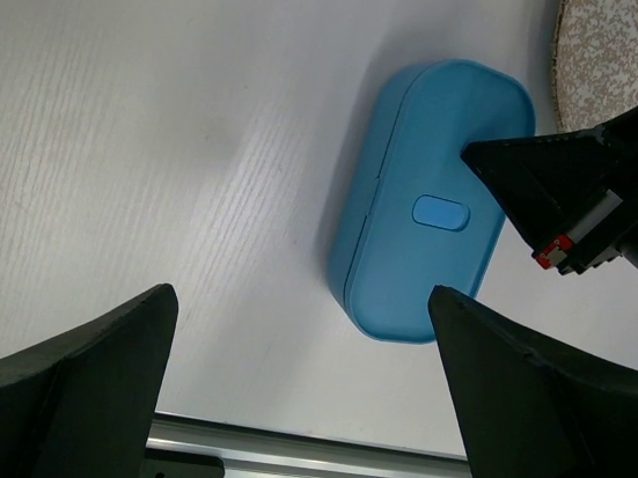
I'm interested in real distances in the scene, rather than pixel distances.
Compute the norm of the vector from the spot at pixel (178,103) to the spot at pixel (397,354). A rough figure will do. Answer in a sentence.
The distance separating the spot at pixel (178,103) and the spot at pixel (397,354) is roughly 0.26 metres.
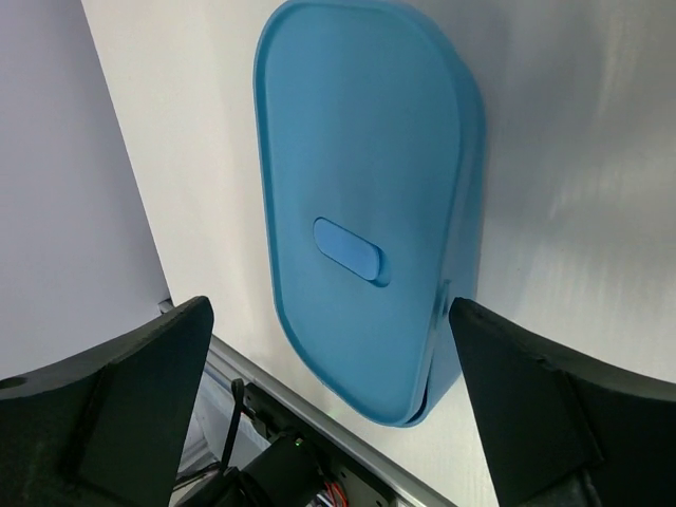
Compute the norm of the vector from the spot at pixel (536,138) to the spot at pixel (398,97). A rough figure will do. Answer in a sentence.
The distance separating the spot at pixel (536,138) and the spot at pixel (398,97) is roughly 0.06 metres.
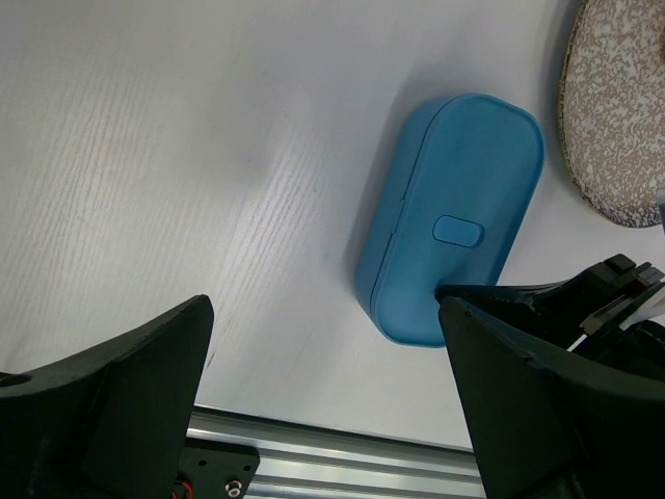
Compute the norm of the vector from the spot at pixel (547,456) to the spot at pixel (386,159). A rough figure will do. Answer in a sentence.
The distance separating the spot at pixel (547,456) and the spot at pixel (386,159) is roughly 0.26 metres.
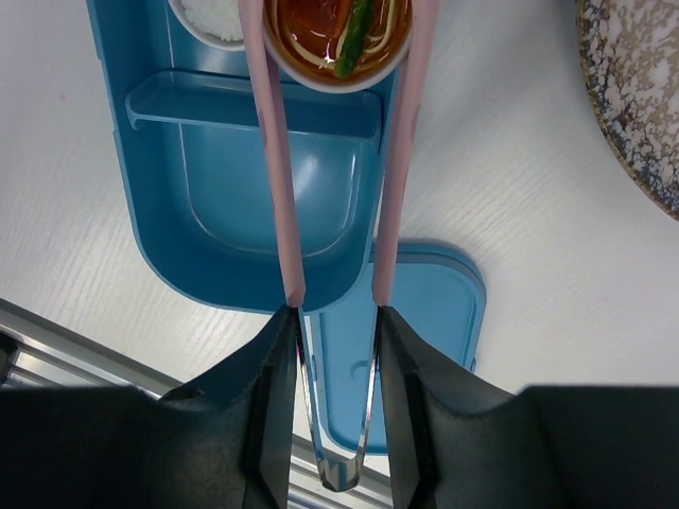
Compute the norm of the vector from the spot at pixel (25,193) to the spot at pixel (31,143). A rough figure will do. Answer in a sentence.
The distance separating the spot at pixel (25,193) and the spot at pixel (31,143) is roughly 0.03 metres.
